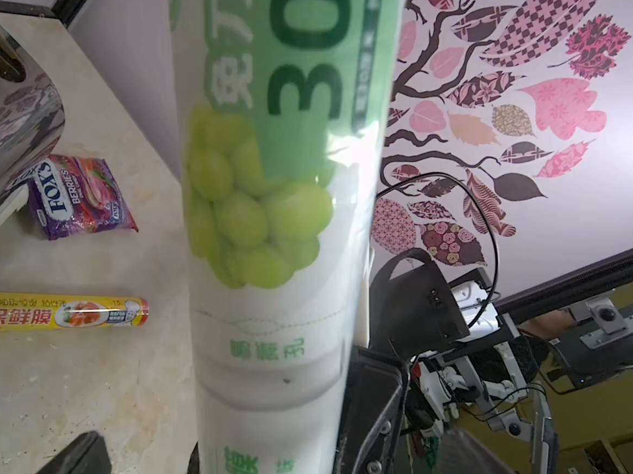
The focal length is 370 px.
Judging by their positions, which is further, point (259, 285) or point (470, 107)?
point (470, 107)

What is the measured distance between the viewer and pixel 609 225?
77.5 cm

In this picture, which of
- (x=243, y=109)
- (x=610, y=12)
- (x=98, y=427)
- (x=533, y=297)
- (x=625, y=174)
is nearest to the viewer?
(x=243, y=109)

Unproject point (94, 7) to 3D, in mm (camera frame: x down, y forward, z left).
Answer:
(-455, 727, 472)

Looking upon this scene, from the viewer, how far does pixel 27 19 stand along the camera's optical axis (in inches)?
23.71

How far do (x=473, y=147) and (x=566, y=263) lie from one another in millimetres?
300

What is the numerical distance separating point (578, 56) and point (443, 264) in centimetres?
41.6

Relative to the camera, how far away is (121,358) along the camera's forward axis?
474mm

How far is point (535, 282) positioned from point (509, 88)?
1.259 feet

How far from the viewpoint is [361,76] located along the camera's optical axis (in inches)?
2.58

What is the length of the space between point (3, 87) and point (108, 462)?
0.348 meters

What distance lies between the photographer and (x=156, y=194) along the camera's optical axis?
0.699 metres

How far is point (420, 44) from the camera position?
702 mm

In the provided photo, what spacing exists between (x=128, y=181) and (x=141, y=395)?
0.367 m

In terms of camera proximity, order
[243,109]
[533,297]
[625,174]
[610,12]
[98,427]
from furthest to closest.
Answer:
[533,297] → [625,174] → [610,12] → [98,427] → [243,109]

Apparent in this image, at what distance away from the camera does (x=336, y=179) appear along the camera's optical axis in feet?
0.232

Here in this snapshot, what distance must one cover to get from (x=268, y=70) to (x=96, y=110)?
751mm

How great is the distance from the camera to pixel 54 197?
469mm

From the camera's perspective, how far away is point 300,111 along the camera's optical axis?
63 mm

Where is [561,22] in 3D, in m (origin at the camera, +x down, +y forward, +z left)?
(-0.328, 0.664, -0.393)

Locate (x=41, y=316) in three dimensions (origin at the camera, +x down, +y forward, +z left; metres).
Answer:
(0.084, 0.375, 0.312)

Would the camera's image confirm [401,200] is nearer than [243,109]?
No
